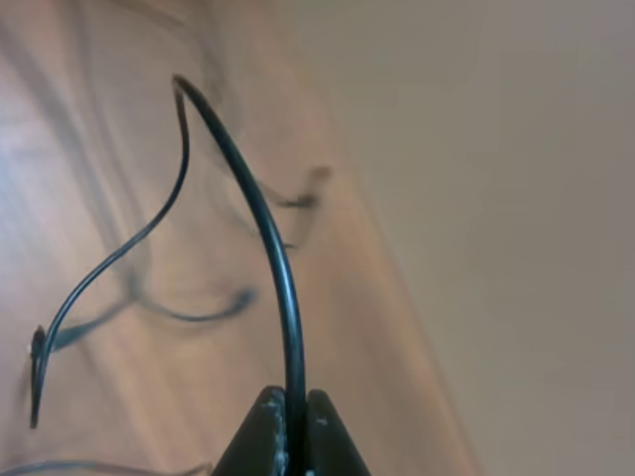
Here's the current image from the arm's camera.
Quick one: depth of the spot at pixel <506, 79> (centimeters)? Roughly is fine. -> Roughly 51 centimeters from the viewpoint.
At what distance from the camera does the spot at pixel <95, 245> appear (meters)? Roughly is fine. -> It's roughly 0.44 meters from the lens.
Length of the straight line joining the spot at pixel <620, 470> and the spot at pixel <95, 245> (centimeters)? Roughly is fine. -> Straight line: 61 centimeters.
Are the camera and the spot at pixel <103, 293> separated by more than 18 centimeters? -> Yep
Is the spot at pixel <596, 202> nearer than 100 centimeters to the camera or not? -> Yep
